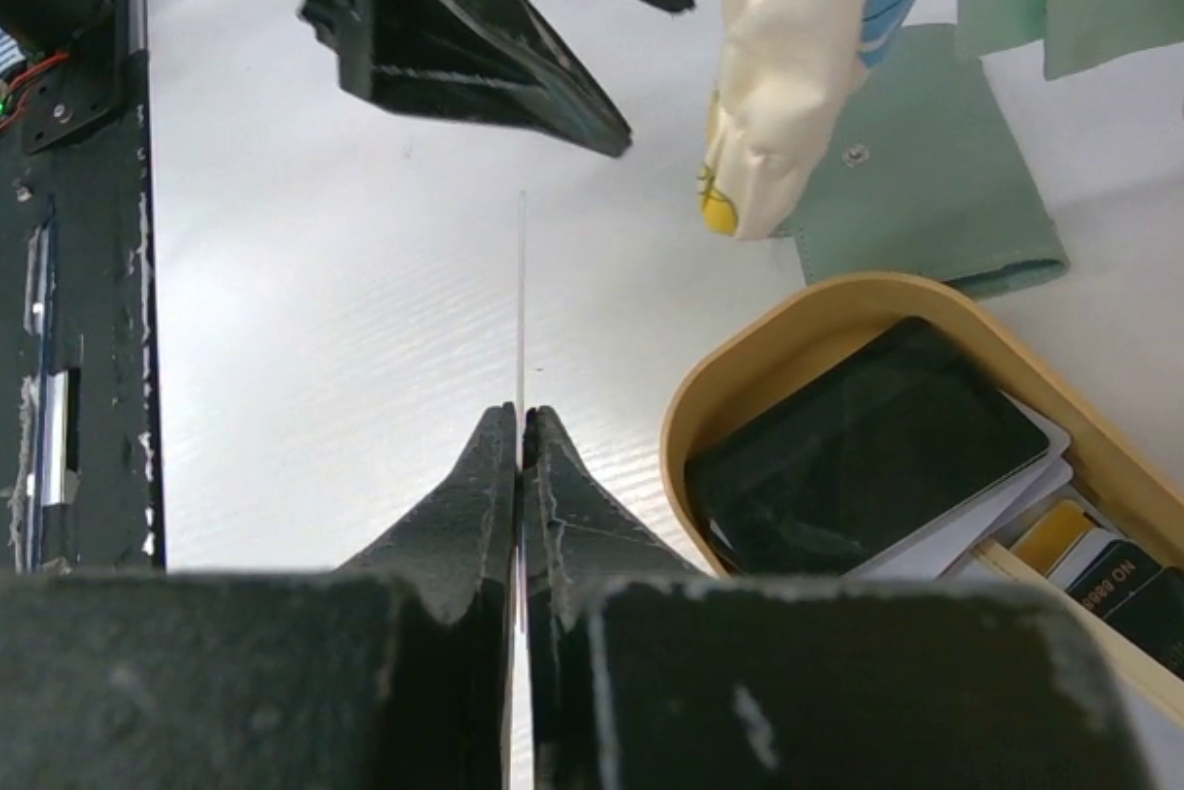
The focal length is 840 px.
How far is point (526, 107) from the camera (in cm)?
24.2
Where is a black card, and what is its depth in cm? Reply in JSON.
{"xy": [895, 435], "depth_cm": 23.6}
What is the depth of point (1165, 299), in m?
0.25
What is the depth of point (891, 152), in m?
0.30
